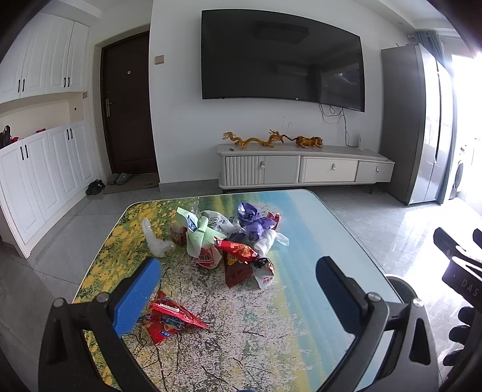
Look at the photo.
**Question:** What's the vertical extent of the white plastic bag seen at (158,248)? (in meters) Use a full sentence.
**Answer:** The white plastic bag seen at (158,248) stands 0.051 meters high.

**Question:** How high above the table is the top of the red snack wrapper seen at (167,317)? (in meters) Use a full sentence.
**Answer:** Measured up from the table, the highest point of the red snack wrapper seen at (167,317) is at 0.067 meters.

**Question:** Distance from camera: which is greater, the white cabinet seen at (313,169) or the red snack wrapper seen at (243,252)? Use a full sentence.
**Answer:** Of the white cabinet seen at (313,169) and the red snack wrapper seen at (243,252), the camera is farther from the white cabinet.

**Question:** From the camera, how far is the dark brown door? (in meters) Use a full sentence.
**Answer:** From the viewpoint of this photo, the dark brown door is 1.734 meters away.

